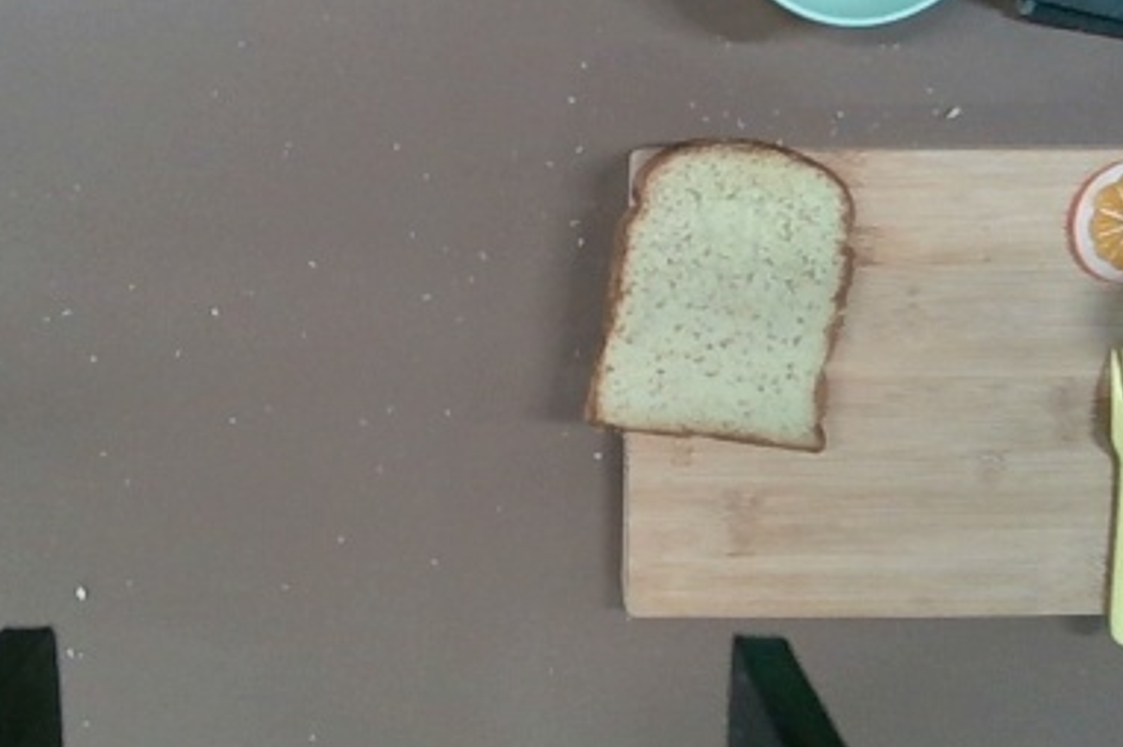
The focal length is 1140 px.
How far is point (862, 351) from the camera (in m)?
0.55
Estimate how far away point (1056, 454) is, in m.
0.55
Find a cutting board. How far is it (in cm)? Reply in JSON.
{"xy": [953, 495], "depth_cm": 56.0}
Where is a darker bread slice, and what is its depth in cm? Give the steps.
Pixel: (730, 272)
Edge pixels: (704, 432), (750, 142)
Size in pixels = sqrt((750 - 704)^2 + (432 - 142)^2) = 294 px
Physical size: about 13.7 cm
Distance from the camera = focal length * physical size / size in pixels = 1140 * 13.7 / 294 = 53.1 cm
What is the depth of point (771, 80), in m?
0.53
